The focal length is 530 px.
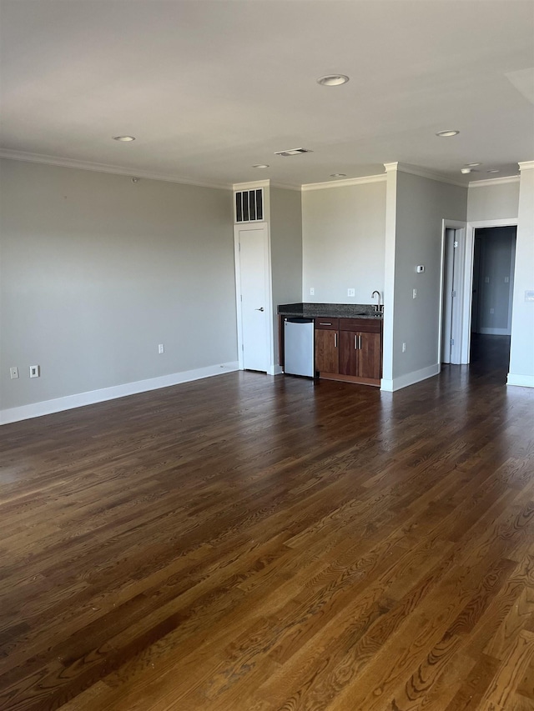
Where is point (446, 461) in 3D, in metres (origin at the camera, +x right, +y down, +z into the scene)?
(1.39, 0.82, 4.11)

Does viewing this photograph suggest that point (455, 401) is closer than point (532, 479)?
No

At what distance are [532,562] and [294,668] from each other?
1.45 meters

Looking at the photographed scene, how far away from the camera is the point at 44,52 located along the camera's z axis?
2.75 metres

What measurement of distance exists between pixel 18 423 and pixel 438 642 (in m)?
4.49

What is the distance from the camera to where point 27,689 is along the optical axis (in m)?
1.96

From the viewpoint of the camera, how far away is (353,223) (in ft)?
23.7

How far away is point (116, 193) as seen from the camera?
238 inches

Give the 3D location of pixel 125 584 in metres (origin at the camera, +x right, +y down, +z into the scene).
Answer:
(-0.70, 1.13, 2.62)

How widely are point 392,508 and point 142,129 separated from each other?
3442 millimetres

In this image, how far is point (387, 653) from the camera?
2109mm

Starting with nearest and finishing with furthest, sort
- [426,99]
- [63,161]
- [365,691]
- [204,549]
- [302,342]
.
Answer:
[365,691] < [204,549] < [426,99] < [63,161] < [302,342]

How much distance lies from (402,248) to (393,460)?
3032 mm

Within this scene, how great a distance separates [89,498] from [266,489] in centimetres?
120

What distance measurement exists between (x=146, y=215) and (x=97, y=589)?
4.77m

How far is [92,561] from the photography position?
111 inches

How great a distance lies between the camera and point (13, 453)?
4473 mm

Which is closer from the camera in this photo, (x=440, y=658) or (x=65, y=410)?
(x=440, y=658)

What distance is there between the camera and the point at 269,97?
3.48 m

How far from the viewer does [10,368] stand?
5293 mm

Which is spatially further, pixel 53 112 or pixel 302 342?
pixel 302 342

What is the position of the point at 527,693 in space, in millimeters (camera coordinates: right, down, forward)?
(932, 1211, 1899)

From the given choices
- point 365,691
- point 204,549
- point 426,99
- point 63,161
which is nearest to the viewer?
point 365,691
